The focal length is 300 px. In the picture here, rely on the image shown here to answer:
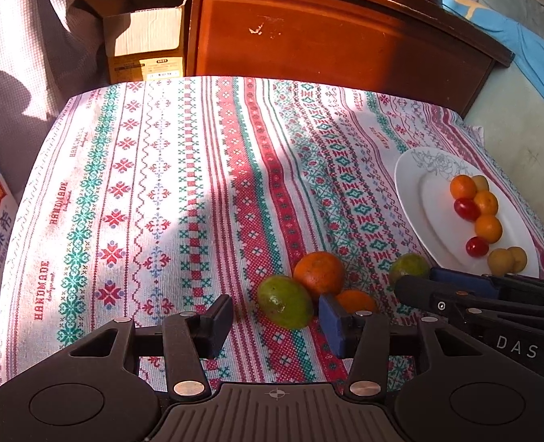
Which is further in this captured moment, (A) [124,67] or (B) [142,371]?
(A) [124,67]

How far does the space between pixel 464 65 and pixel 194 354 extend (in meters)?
0.490

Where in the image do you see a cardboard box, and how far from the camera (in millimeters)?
(145, 47), 371 millimeters

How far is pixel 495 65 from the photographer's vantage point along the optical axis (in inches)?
13.84

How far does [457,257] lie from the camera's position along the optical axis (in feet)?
0.739

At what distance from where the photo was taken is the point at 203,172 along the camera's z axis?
234 millimetres

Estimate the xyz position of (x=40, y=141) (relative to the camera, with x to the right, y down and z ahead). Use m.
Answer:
(-0.361, -0.125, 0.353)

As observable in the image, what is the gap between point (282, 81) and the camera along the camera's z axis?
0.317 metres

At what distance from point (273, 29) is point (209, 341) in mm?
322

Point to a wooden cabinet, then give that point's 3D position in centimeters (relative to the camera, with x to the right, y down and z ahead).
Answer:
(318, 39), at (5.3, -21.4, 30.5)

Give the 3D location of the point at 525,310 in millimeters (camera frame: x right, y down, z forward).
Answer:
(125, 44, 104)

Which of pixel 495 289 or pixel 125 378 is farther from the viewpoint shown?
pixel 495 289

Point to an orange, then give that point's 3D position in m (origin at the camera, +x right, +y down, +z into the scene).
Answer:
(319, 273), at (0.027, 0.031, 0.172)

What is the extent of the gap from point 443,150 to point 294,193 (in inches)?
9.68

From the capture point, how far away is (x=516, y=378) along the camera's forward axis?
4.9 centimetres

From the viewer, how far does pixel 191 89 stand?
0.943 feet

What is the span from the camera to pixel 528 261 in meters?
0.236

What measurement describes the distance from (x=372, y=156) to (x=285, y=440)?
28.4cm

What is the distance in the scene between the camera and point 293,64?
1.079 feet

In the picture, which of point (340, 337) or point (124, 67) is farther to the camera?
point (124, 67)
